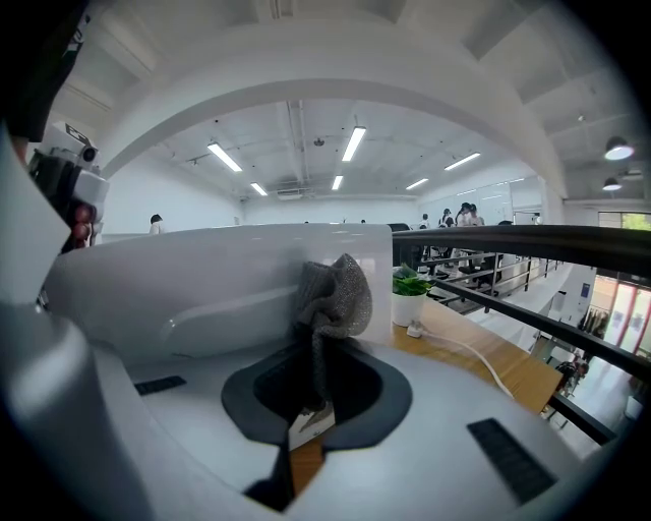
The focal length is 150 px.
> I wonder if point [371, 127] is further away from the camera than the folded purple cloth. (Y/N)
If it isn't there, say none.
none
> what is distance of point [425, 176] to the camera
14.7 ft
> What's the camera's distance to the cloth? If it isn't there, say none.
0.3 ft
